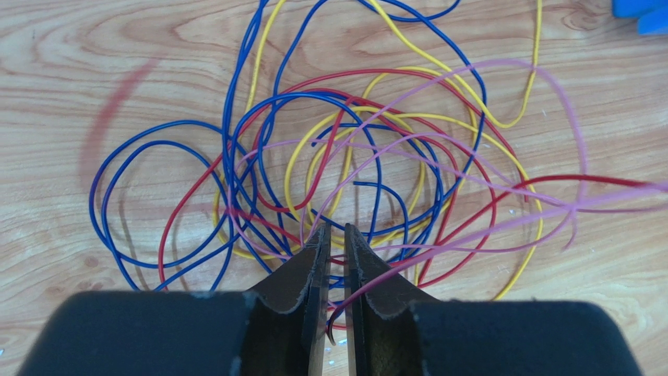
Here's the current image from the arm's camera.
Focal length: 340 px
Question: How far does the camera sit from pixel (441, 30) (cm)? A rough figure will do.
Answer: The camera is 18 cm from pixel (441, 30).

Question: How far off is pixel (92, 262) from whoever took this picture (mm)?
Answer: 150 mm from the camera.

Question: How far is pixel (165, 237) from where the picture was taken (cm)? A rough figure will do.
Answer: Depth: 15 cm.

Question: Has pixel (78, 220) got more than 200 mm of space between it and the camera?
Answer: Nope

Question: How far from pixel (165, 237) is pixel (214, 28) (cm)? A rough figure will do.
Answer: roughly 10 cm

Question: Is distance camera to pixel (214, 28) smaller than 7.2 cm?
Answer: Nope

